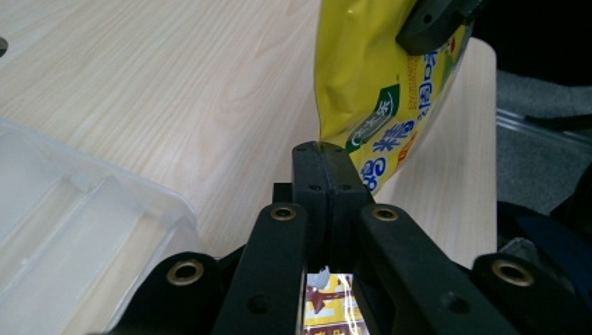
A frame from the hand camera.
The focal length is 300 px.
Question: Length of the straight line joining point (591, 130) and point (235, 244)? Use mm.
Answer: 1529 millimeters

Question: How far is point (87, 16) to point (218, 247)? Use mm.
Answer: 318 millimeters

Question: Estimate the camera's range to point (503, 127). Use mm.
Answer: 1179 millimeters

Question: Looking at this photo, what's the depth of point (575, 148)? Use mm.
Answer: 1158 millimeters

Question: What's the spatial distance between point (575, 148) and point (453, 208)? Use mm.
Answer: 1311 millimeters

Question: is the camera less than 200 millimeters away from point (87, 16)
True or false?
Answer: False

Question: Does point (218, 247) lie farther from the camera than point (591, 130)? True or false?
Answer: False

